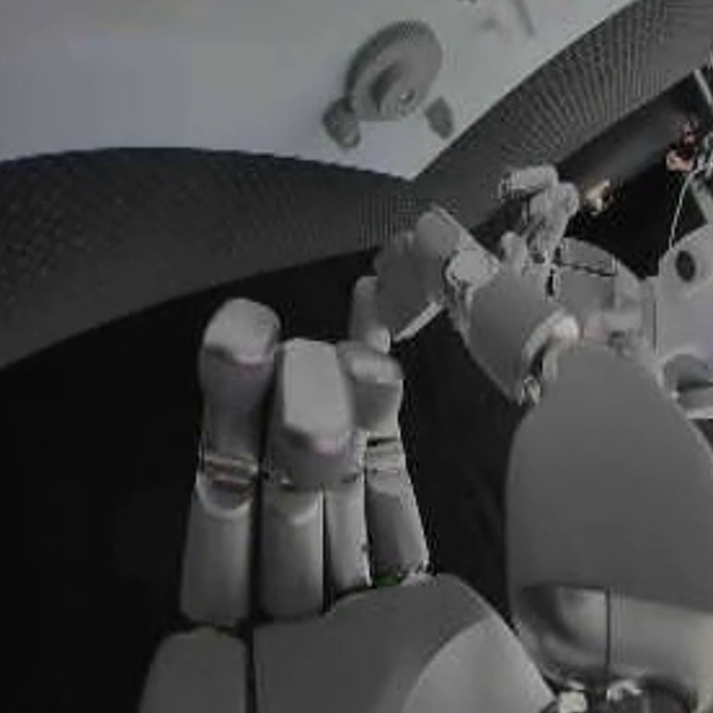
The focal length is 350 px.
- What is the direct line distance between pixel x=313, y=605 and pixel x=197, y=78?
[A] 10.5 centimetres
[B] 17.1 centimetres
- [B] 17.1 centimetres
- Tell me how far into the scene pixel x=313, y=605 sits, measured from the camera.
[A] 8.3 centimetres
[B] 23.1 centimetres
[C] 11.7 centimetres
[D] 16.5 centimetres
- [A] 8.3 centimetres
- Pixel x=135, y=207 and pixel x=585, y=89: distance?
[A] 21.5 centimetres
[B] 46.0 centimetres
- [B] 46.0 centimetres
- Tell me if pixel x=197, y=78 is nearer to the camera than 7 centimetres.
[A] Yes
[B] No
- [B] No
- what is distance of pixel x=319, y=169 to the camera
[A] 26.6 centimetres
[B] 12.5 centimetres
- [A] 26.6 centimetres
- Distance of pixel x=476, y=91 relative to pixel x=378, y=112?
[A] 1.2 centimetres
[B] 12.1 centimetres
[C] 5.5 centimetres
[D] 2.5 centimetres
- [B] 12.1 centimetres
